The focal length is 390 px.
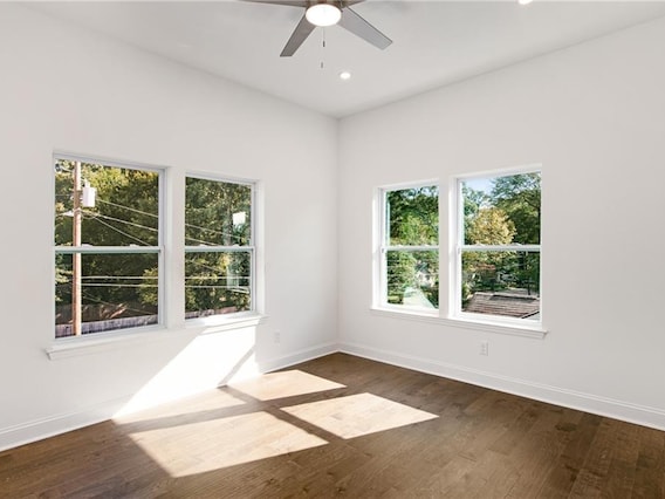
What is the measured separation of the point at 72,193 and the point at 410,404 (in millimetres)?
3296

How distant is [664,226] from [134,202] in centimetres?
430

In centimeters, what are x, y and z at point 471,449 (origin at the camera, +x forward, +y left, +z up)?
(264, -95, -137)

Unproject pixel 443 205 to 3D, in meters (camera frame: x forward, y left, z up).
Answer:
(4.17, -1.20, 0.47)

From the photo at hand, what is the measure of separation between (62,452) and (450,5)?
13.4 feet

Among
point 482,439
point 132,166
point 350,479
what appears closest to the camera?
point 350,479

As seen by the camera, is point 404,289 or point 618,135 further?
point 404,289

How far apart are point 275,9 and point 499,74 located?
2.21 meters

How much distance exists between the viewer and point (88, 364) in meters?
3.12

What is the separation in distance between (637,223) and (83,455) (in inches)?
171

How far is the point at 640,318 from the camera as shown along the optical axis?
2.94 metres

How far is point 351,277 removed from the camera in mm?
5069

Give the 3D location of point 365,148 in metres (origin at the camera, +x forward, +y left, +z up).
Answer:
(4.89, -0.42, 1.27)

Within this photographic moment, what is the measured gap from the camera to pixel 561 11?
2.78 metres

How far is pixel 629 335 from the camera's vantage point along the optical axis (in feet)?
9.82

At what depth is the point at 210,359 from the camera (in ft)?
12.7

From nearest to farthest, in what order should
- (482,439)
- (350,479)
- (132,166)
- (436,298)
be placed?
(350,479)
(482,439)
(132,166)
(436,298)

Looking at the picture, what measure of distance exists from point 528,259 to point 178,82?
368 centimetres

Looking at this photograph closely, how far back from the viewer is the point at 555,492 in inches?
85.6

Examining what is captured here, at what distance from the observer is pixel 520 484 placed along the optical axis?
2255 mm

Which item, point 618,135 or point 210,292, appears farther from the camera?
point 210,292

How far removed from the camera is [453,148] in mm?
4056

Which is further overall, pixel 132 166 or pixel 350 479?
pixel 132 166
